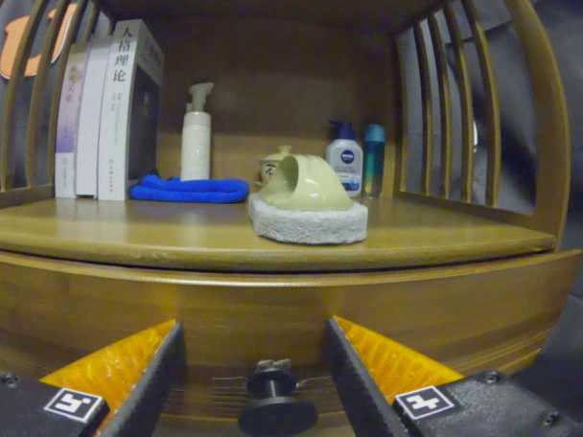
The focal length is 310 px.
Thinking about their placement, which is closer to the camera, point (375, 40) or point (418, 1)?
point (418, 1)

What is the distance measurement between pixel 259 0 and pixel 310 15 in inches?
4.11

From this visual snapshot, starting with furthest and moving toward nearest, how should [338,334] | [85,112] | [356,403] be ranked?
1. [85,112]
2. [338,334]
3. [356,403]

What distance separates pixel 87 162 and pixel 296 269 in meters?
0.331

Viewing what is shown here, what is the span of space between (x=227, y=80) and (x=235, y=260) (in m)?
0.462

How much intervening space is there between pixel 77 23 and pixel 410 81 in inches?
22.75

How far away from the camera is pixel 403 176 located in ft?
1.727

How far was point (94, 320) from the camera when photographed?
0.128m

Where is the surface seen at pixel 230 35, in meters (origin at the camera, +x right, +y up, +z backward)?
(-0.101, 0.384, -0.464)

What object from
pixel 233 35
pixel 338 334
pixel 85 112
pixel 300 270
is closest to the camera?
pixel 338 334

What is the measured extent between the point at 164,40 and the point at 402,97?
1.498 ft

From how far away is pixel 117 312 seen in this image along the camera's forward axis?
0.130 metres

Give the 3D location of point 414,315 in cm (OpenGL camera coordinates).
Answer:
(7.1, -6.3, -15.8)

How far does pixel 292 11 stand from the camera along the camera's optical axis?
0.421 m

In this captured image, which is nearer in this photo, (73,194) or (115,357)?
(115,357)

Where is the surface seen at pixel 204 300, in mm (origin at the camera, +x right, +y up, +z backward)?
(-40, -44, -136)

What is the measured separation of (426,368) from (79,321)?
0.166m

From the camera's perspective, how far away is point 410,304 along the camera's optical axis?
0.155 meters

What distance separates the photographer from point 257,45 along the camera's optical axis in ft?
1.571

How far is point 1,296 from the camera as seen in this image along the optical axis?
11.5 cm

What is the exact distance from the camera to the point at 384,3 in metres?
0.363

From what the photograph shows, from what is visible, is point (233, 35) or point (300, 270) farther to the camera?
point (233, 35)

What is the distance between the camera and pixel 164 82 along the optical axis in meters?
0.460
